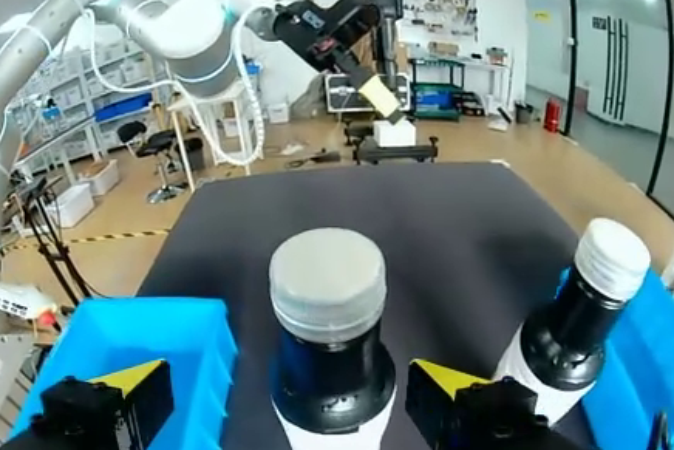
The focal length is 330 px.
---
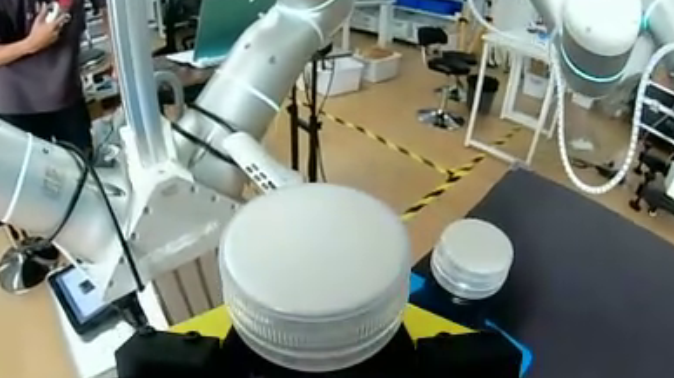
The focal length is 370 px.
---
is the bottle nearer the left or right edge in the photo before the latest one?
right

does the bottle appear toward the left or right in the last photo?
right

